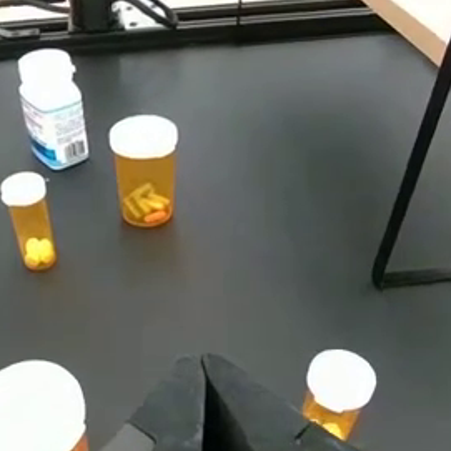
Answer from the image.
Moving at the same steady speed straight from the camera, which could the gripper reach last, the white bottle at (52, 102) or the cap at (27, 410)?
the white bottle
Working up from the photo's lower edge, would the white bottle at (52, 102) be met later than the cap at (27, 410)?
yes
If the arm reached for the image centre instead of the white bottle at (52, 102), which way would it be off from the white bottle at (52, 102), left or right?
right
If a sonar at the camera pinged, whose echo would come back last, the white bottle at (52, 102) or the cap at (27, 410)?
the white bottle
